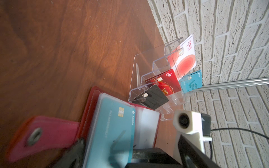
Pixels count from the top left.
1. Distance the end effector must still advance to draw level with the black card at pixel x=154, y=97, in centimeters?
10.1 cm.
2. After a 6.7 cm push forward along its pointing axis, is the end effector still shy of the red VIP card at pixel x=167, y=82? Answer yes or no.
Yes.
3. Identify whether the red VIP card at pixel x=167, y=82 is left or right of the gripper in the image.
Right.
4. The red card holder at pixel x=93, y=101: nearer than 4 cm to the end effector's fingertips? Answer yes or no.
No.
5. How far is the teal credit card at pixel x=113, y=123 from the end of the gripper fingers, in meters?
0.027 m.
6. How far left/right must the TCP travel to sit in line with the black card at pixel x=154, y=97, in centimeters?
Right 4.8 cm.
